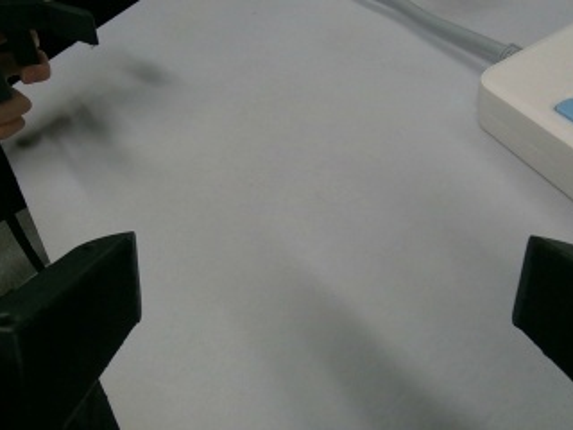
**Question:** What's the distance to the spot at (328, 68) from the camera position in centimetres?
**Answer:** About 28.8cm

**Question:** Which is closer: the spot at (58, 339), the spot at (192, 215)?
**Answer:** The spot at (58, 339)

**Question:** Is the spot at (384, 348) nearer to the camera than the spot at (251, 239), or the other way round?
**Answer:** The spot at (384, 348)

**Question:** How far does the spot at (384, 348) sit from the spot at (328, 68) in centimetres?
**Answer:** About 20.7cm

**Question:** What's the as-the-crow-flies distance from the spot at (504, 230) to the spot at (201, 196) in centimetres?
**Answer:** About 17.5cm

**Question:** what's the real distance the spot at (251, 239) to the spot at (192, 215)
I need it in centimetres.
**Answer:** About 5.1cm

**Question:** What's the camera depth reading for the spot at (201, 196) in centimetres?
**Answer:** About 25.6cm

